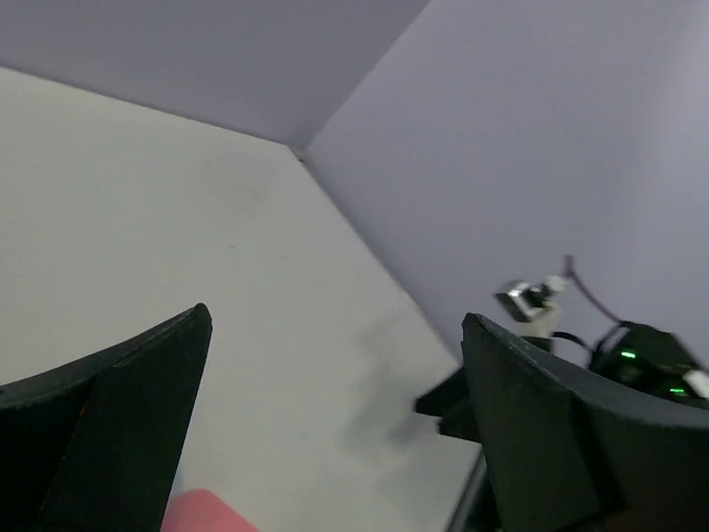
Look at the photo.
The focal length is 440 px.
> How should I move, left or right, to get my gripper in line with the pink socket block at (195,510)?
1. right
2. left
2. left
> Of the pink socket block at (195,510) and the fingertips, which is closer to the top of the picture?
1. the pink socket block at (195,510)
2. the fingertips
2. the fingertips
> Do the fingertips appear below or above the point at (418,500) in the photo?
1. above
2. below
1. above
